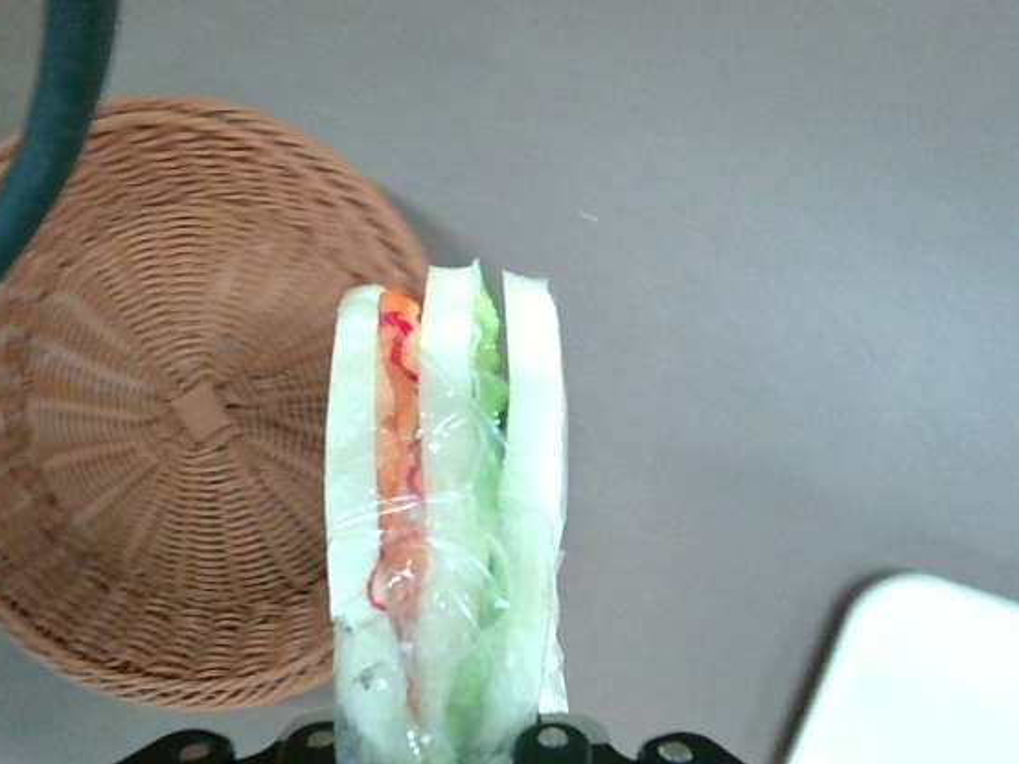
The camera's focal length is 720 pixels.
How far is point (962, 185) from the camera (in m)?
0.340
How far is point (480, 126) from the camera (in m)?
0.358
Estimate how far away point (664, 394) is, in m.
0.368
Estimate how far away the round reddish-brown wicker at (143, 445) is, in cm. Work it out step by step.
Real size ≈ 29.0 cm
Endpoints: (85, 683), (226, 107)
Size in the image = sqrt((226 - 85)^2 + (683 - 107)^2) = 593 px
Distance = focal length * real size / size in the image = 720 * 29.0 / 593 = 35.2 cm
